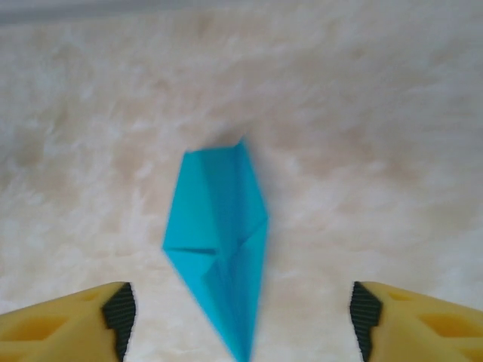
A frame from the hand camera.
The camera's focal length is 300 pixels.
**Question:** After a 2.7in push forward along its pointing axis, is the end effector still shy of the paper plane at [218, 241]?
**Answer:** Yes.

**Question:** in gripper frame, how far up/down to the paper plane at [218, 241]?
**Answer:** 3.7in down.

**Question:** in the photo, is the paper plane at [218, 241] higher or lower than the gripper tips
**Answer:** Higher.

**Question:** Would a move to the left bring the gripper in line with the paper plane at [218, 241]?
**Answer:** Yes.

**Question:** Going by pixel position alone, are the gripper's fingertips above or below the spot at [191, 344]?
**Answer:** Above.

